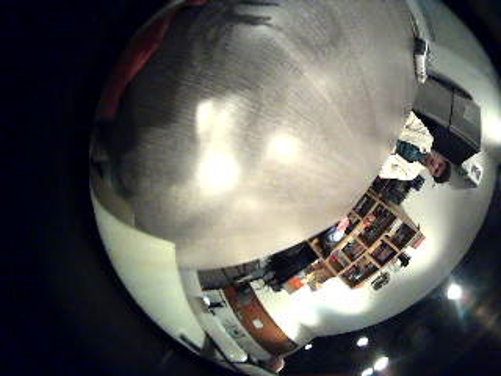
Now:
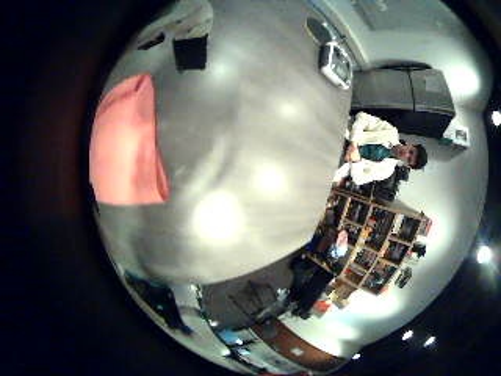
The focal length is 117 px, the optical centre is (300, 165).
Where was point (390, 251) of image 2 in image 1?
[379, 251]
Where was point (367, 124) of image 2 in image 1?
[410, 122]
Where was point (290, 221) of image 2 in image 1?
[352, 192]
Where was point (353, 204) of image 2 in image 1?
hidden
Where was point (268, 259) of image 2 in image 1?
[313, 232]
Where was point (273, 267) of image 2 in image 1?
hidden
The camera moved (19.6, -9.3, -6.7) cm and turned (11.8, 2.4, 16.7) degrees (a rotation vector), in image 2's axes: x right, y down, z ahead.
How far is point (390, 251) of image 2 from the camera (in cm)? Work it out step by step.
Same point in image 1: (379, 251)
Lens distortion: too large to triangulate
Depth by eye ~ 121.0 cm
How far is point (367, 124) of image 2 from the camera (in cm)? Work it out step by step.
Same point in image 1: (410, 122)
Lens distortion: too large to triangulate
Depth by eye ~ 85.7 cm
